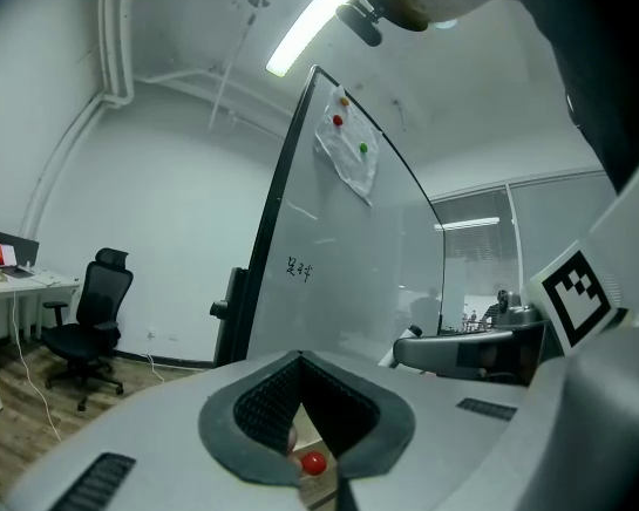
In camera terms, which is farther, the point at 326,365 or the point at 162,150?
the point at 162,150

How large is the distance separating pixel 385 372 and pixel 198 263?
215.6 centimetres

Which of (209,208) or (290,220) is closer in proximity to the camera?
(290,220)

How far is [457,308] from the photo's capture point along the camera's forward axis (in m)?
1.422

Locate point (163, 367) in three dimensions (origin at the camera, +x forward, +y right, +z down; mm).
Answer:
(1308, -1709, 1237)

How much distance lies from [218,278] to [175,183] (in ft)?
4.035

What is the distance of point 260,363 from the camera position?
0.084 m

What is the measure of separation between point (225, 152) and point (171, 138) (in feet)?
2.332

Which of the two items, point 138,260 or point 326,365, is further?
point 138,260

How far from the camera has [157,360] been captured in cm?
129.9

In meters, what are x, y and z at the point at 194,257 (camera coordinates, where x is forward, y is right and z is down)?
(1.692, -1.391, 0.006)

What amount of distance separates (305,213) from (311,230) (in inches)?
1.15

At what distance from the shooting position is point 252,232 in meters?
2.169

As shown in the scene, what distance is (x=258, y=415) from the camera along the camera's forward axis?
2.25 inches

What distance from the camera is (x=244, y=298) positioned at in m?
0.205

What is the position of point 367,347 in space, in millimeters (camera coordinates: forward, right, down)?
(401, 122, 226)

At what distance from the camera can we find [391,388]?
6.0cm

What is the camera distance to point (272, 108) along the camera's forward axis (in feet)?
6.491

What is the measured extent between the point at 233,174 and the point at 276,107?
1094mm

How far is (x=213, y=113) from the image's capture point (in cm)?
179.9

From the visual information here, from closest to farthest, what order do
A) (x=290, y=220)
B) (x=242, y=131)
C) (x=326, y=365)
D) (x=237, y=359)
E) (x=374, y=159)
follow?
(x=326, y=365) → (x=237, y=359) → (x=290, y=220) → (x=374, y=159) → (x=242, y=131)

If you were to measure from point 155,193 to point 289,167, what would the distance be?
7.020 feet

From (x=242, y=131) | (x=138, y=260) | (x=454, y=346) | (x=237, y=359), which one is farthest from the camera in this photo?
(x=242, y=131)
